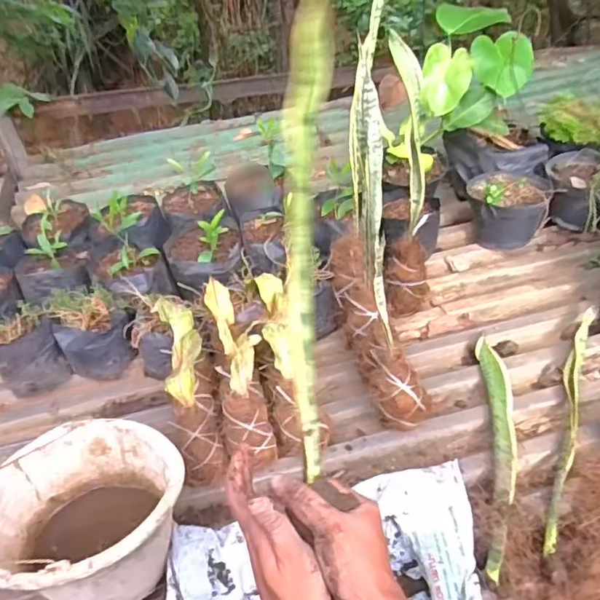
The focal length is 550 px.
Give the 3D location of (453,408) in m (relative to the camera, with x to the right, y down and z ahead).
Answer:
(0.253, 0.178, 0.907)

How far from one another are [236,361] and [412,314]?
382 millimetres

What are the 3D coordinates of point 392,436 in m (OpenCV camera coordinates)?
(0.145, 0.215, 0.866)

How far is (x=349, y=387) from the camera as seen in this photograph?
942 millimetres

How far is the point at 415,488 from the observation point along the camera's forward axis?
0.77 metres

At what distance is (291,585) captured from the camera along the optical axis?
410mm

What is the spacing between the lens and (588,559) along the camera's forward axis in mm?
671

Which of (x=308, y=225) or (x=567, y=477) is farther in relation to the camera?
(x=567, y=477)

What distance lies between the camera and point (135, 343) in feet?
3.16

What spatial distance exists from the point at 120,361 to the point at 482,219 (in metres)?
0.77

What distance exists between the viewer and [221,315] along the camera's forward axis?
927 mm

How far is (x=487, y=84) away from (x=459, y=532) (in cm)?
88.2

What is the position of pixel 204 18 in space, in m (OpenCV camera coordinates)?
(-0.429, -1.262, 2.469)

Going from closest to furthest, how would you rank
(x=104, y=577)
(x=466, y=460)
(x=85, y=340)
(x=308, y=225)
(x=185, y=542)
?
(x=308, y=225)
(x=104, y=577)
(x=185, y=542)
(x=466, y=460)
(x=85, y=340)

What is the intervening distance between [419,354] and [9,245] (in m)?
0.83

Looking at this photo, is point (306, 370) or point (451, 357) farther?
point (451, 357)

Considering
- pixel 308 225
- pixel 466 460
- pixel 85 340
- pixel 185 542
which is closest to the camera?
pixel 308 225

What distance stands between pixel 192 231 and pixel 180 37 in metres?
1.62

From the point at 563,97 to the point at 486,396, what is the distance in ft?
2.64

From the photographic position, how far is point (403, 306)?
1.02 meters

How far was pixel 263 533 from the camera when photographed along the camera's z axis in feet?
1.40

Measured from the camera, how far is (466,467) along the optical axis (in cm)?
82.1
